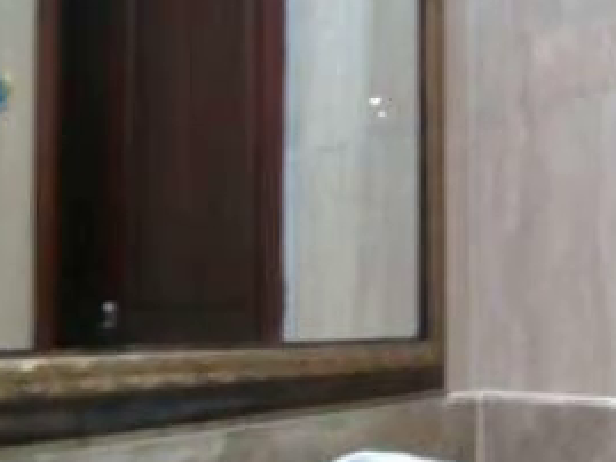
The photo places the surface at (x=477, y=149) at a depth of 1.02 metres.
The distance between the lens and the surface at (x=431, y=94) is 0.91 metres.
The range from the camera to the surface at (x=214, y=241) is 1.49 metres.
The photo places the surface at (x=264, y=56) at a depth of 1.31 metres.
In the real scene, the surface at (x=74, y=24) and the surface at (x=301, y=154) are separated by 0.79 metres, point to point.
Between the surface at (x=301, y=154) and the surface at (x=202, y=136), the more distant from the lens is the surface at (x=202, y=136).
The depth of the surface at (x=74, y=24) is 1.79 metres.
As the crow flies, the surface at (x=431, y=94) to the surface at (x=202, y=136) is 0.73 metres.
